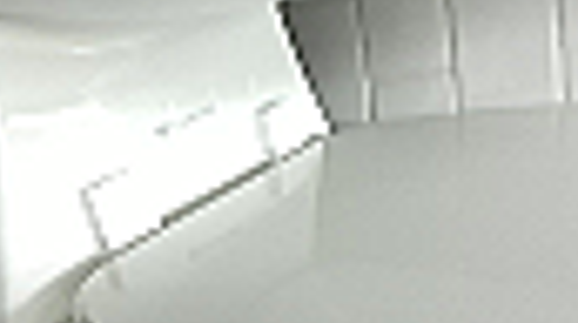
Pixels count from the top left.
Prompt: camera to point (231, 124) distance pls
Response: 39.4 cm

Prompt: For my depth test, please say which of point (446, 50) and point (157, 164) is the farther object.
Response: point (446, 50)

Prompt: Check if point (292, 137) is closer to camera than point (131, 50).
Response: no

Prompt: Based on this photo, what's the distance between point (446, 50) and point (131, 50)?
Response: 26.9 cm

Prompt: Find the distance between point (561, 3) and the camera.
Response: 45.3 cm

